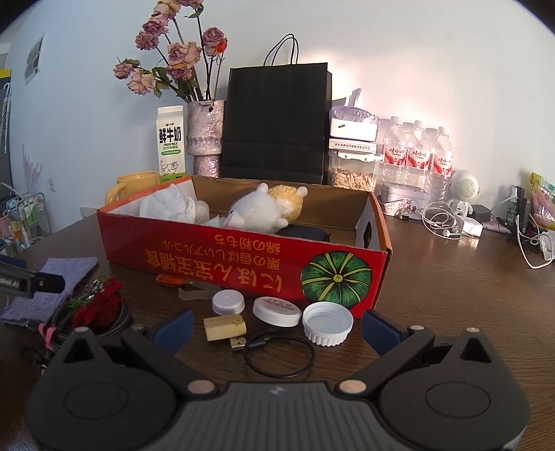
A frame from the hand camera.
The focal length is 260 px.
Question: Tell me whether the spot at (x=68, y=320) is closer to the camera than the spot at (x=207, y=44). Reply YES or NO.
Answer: YES

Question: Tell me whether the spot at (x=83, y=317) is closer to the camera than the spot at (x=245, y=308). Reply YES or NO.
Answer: YES

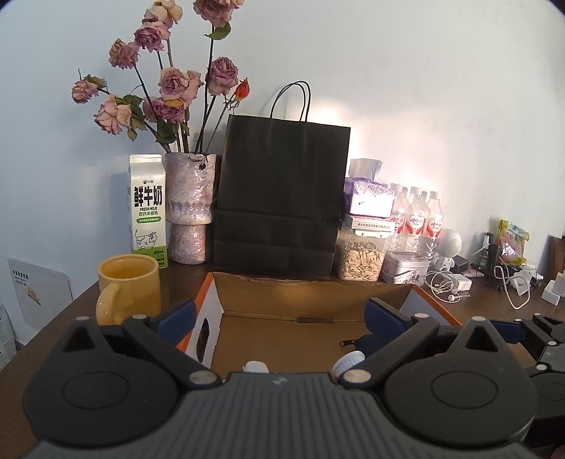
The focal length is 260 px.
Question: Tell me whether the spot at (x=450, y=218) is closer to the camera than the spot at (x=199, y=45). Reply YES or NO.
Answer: NO

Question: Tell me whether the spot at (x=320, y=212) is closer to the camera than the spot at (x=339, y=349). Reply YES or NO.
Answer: NO

